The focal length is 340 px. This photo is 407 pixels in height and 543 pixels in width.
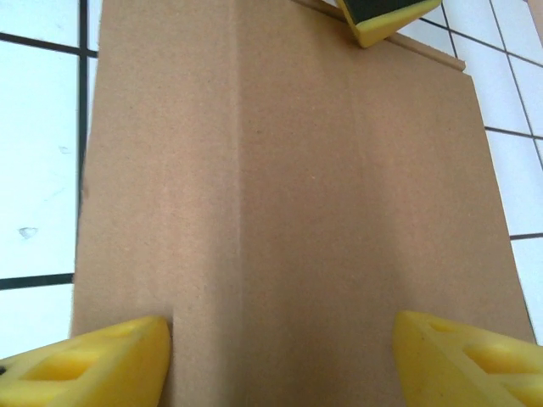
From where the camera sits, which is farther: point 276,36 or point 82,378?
point 276,36

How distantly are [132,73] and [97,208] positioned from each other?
4.9cm

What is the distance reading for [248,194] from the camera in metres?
0.12

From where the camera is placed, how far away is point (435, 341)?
7.0cm

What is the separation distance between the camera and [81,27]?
151 millimetres

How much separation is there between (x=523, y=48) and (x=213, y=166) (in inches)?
17.51

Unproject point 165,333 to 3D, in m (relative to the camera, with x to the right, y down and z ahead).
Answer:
(-0.028, 0.034, 0.090)

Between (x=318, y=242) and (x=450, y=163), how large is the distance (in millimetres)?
97

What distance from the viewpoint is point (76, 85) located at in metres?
0.14

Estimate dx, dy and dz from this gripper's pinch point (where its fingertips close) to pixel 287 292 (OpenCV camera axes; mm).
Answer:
(3, -6, 19)

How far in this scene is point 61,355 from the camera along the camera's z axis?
0.07 m

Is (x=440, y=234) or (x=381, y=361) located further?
(x=440, y=234)

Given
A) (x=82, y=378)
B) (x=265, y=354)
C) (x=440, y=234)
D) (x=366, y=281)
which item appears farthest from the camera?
(x=440, y=234)

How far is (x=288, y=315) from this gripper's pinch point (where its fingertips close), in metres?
0.02

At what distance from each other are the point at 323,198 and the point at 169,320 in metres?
0.07

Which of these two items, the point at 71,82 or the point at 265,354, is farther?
the point at 71,82

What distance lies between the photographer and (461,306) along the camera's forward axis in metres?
0.15

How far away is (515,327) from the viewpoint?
0.530 ft

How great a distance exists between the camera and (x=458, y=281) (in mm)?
152

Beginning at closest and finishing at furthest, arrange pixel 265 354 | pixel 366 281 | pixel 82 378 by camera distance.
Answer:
1. pixel 82 378
2. pixel 265 354
3. pixel 366 281

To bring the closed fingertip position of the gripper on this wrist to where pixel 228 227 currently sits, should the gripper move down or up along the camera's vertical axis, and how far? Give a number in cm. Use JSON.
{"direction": "up", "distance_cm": 2.8}

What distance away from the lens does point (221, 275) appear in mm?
105

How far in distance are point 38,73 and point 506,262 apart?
0.776 feet

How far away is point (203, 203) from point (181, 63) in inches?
2.11

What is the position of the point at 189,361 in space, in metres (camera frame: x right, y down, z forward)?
(-0.023, 0.044, 0.094)

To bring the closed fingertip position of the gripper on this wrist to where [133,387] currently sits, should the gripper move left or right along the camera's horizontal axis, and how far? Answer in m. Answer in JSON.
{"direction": "left", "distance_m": 0.032}

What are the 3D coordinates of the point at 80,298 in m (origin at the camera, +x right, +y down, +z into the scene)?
(-0.053, 0.025, 0.092)
